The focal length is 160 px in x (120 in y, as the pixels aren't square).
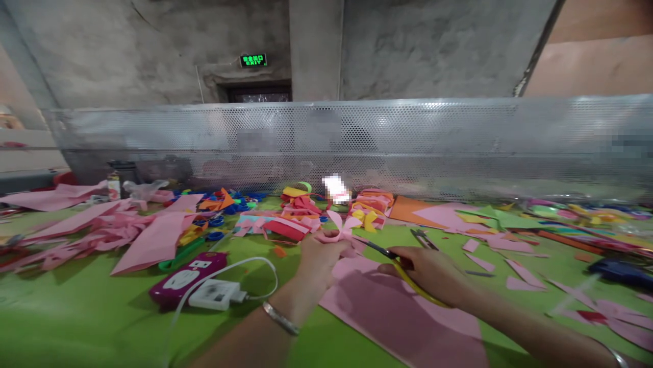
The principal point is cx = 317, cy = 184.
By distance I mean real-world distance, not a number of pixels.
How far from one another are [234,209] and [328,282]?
0.48 m

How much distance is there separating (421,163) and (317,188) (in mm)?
987

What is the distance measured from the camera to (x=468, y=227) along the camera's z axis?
0.47m

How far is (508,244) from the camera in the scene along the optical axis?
39.1 cm

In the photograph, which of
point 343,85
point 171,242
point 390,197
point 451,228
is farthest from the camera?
point 343,85

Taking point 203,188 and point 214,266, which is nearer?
point 214,266

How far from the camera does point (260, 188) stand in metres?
0.83

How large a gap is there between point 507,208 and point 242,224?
3.209ft

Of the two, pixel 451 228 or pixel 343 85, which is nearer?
pixel 451 228

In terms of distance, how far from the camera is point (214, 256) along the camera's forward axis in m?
0.31

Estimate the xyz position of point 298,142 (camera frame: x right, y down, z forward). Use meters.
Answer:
(-0.158, -0.455, 1.308)

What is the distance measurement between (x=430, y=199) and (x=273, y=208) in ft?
2.30

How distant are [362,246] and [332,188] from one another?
1.271ft

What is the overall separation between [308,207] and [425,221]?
0.38 metres

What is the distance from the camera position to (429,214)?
0.57m

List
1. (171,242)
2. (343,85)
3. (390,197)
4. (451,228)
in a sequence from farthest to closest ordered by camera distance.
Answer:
(343,85) → (390,197) → (451,228) → (171,242)

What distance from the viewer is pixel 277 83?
202.1 centimetres

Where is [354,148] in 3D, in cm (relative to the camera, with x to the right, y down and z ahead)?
(26.4, -33.6, 114.4)

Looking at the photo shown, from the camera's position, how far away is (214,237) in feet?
1.35

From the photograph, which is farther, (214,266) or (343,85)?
(343,85)

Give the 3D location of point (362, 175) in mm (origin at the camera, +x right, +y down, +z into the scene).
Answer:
(295, -79, 1060)

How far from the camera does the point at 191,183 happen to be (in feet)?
2.86

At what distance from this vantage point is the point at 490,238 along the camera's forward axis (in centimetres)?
41.5
